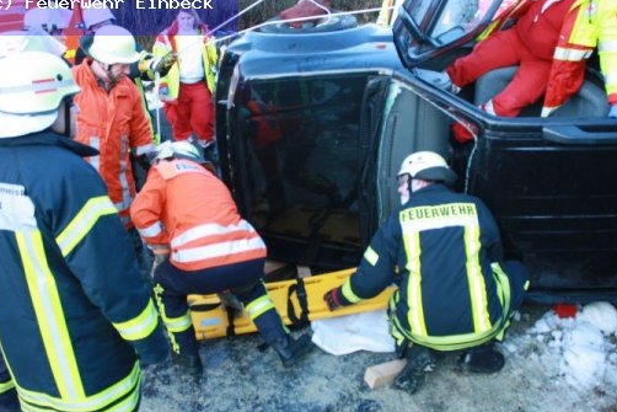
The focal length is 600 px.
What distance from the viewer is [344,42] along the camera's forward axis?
3.28 metres

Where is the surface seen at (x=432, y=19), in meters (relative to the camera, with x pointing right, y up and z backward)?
(0.66, 1.00, -3.21)

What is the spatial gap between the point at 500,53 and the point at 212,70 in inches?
122

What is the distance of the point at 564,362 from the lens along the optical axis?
2.93 metres

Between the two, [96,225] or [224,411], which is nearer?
[96,225]

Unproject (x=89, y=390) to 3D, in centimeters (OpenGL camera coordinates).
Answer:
(-70, -59, -192)

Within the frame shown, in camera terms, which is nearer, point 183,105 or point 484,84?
point 484,84

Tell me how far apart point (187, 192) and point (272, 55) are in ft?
2.99

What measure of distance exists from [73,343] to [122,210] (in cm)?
183

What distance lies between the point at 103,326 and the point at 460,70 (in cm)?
224

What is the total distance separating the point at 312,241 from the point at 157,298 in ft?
3.13

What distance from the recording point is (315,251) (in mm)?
3499

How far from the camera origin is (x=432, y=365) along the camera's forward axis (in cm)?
292

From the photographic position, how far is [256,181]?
3.39 meters

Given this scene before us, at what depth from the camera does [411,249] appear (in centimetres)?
264

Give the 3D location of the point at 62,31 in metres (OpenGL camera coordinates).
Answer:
(-2.41, 1.71, -5.93)

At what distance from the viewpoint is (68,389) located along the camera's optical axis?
1911mm

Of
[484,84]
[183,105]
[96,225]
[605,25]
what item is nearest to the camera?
[96,225]

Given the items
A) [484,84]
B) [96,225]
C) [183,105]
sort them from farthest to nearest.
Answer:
1. [183,105]
2. [484,84]
3. [96,225]

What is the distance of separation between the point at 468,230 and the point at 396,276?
46 cm

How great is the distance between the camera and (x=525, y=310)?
131 inches

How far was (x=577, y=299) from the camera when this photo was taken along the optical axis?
9.57 ft

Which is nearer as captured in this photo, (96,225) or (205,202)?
(96,225)
